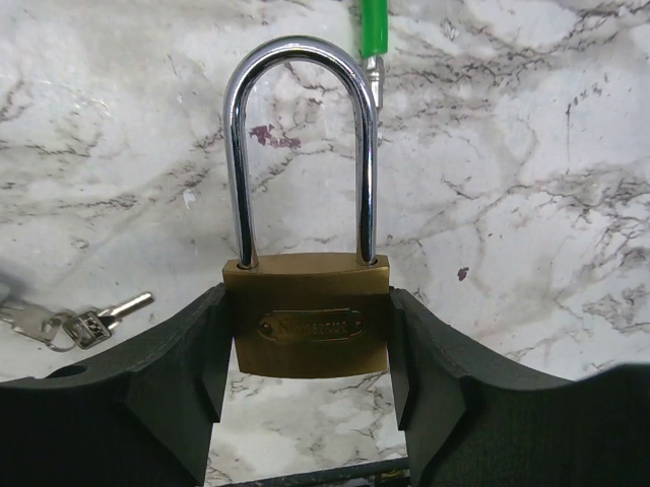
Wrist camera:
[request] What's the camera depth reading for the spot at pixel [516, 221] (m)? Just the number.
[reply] 0.258
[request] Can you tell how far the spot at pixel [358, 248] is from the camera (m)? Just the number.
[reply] 0.132
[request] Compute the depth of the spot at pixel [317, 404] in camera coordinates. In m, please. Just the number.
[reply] 0.247
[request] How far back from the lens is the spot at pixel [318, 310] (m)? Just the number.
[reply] 0.133
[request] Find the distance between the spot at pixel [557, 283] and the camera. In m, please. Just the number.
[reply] 0.285
